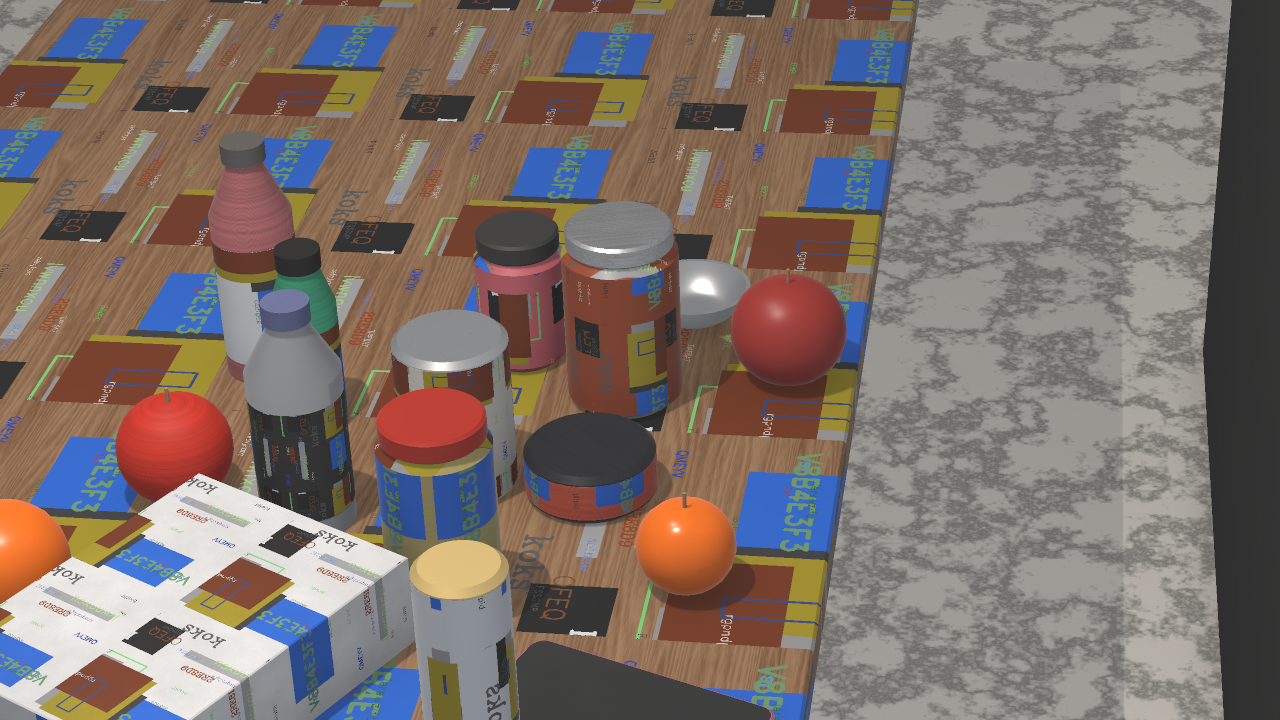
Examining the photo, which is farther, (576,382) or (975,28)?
(975,28)

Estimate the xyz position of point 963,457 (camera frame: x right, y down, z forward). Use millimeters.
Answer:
(343, 103, 2867)

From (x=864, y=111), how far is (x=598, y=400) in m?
0.51

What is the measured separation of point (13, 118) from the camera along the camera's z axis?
7.389 feet

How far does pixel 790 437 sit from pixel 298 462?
0.33 metres

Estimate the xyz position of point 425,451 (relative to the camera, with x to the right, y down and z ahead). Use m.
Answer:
(-0.123, 0.052, 1.547)

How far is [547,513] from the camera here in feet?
5.60

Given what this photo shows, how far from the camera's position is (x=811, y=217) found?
2.05 m

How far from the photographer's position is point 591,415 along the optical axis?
5.735 feet

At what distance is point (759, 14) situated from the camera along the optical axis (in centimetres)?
238.4

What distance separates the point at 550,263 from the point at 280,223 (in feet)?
0.60

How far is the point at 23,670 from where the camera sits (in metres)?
1.49

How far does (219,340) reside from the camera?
1920 mm

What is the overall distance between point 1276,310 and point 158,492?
2.989 feet

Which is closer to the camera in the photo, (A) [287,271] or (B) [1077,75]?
(A) [287,271]

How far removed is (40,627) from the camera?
1.52 metres

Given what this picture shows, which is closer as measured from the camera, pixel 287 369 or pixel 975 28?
pixel 287 369
